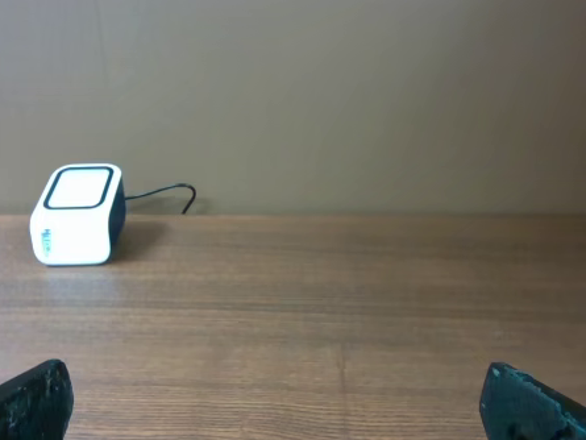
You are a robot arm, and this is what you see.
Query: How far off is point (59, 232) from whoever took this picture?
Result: Seen from the camera, point (59, 232) lies at a depth of 46.8 cm.
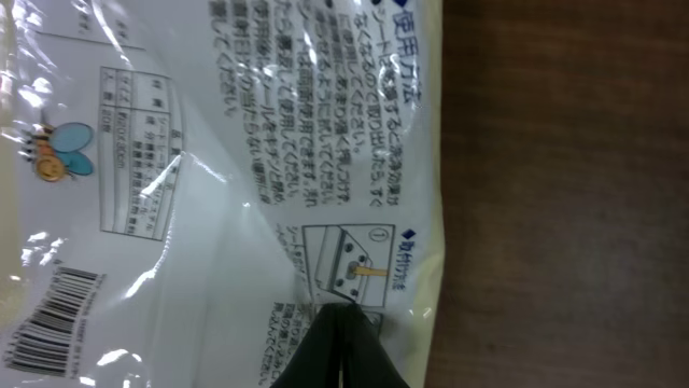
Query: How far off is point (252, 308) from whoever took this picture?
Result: Seen from the camera, point (252, 308) lies at a depth of 10.2 cm.
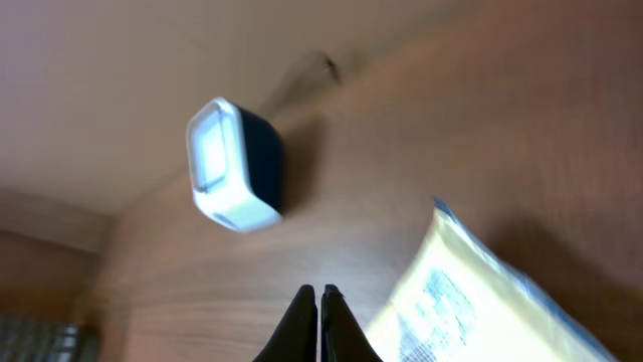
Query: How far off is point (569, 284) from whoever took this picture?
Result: Seen from the camera, point (569, 284) lies at a depth of 15.6 cm.
